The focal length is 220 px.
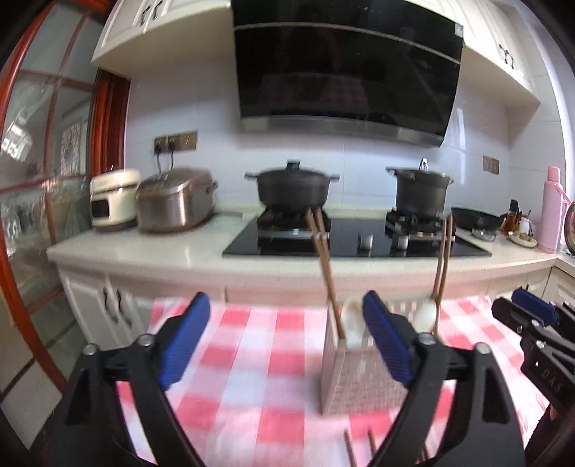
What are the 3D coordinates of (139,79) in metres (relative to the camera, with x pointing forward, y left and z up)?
(0.806, 0.830, 0.890)

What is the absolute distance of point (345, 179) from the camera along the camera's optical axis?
0.947 m

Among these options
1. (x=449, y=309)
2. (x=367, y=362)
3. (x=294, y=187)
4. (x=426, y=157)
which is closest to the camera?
(x=367, y=362)

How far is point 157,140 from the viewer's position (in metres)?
0.910

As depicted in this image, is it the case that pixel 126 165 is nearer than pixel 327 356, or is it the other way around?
pixel 327 356

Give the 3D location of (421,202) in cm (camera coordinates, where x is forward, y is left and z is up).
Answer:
(61.6, -43.2, 11.0)

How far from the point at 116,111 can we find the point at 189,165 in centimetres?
62.3

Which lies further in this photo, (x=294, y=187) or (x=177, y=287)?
(x=294, y=187)

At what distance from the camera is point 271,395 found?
248 millimetres

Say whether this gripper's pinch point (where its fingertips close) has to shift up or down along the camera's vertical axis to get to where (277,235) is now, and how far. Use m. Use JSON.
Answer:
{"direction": "up", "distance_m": 0.038}

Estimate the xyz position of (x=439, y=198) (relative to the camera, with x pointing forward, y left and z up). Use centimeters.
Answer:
(59.8, -50.1, 12.4)

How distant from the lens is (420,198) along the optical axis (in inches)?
24.22

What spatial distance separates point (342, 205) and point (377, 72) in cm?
60.7

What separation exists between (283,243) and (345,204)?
513mm

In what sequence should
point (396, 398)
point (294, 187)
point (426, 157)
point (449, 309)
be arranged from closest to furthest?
1. point (396, 398)
2. point (449, 309)
3. point (294, 187)
4. point (426, 157)

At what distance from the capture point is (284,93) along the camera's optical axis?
2.320 feet

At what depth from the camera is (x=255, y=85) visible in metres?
0.680

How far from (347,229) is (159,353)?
0.725 meters

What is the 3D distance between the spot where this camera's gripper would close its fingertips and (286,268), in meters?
0.312

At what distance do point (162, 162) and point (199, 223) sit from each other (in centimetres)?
46.5

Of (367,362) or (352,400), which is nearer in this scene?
(367,362)

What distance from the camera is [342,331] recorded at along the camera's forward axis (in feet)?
0.709

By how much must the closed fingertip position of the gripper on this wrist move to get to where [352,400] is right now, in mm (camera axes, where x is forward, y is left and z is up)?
(62, -74, -151)

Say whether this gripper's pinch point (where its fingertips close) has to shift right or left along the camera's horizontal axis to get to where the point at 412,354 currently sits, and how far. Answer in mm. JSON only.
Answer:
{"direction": "right", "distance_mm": 48}

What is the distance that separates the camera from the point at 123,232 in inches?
27.45

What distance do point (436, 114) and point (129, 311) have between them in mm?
1343

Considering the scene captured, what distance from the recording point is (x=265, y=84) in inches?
26.75
